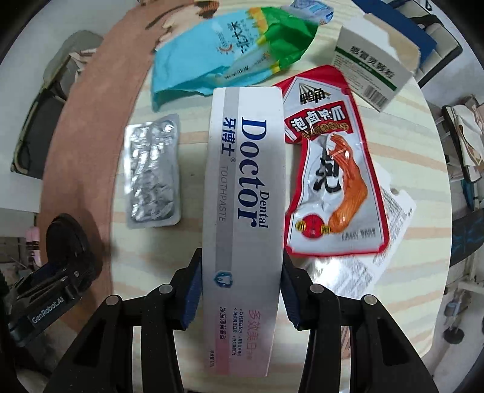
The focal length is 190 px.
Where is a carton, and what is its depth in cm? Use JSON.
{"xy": [246, 157], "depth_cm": 9.7}
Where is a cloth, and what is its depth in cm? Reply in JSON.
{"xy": [81, 165], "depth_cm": 17.0}
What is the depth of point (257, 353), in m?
0.092
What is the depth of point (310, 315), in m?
0.060
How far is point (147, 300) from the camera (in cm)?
6.2
